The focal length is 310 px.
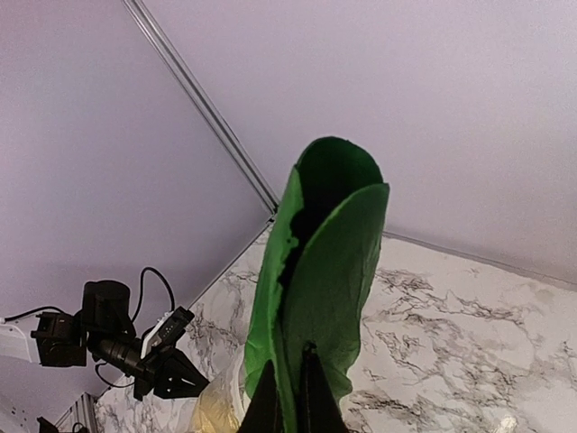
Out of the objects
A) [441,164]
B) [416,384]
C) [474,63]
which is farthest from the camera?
[441,164]

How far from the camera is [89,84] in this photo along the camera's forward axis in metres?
0.533

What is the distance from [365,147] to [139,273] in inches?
21.81

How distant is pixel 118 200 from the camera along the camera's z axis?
614 mm

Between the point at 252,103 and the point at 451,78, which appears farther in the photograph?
the point at 252,103

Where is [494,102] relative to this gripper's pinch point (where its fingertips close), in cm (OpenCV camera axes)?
(20.8, -16.2, 14.9)

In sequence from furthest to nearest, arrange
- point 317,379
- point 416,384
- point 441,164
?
point 441,164 > point 416,384 > point 317,379

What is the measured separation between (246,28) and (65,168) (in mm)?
453

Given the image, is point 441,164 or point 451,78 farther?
point 441,164

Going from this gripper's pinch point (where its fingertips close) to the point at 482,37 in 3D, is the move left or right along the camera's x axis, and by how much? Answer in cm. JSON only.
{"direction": "right", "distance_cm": 17.9}

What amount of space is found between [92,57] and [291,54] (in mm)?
449

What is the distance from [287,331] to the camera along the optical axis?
0.262 ft

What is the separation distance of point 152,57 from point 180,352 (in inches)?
23.82

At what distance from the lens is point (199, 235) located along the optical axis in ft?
2.423

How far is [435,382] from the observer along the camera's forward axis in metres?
0.300

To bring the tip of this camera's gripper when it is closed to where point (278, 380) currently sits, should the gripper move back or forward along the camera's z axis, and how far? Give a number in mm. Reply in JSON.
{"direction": "back", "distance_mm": 19}

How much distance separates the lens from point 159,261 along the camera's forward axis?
68.4 centimetres

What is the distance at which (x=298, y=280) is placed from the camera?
0.081 meters

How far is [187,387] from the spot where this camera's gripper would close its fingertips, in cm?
36.6

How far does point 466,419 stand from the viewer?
0.808 feet

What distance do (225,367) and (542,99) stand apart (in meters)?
0.560

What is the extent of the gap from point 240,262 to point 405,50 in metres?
0.551

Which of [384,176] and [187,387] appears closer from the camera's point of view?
[187,387]

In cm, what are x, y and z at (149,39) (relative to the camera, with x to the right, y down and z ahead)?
(-29.8, -39.6, 58.5)

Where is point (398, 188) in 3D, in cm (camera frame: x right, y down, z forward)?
(17.8, -3.8, 44.8)

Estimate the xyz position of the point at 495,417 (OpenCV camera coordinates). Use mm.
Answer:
(229, 217, 228)

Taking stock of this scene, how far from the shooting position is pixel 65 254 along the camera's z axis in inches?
21.83
